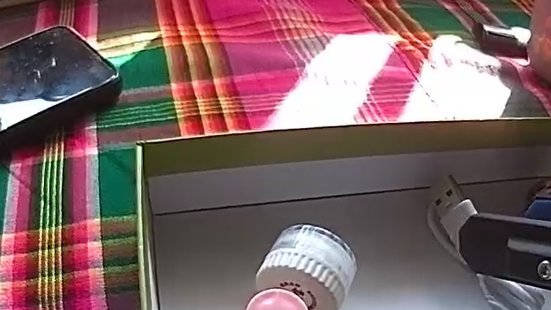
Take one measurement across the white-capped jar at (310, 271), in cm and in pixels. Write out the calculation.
Actual span: about 2.6 cm
Edge pixels: (271, 247), (347, 294)
Span in pixels = sqrt((347 - 271)^2 + (294 - 247)^2) = 89 px
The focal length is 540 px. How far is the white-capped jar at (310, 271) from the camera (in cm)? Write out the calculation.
Distance = focal length * actual span / span in pixels = 540 * 2.6 / 89 = 15.8 cm
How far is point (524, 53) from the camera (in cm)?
30.5
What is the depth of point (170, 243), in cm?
18.8
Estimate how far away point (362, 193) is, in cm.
20.9
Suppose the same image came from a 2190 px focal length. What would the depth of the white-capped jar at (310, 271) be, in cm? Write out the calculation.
Distance = focal length * actual span / span in pixels = 2190 * 2.6 / 89 = 64.0 cm
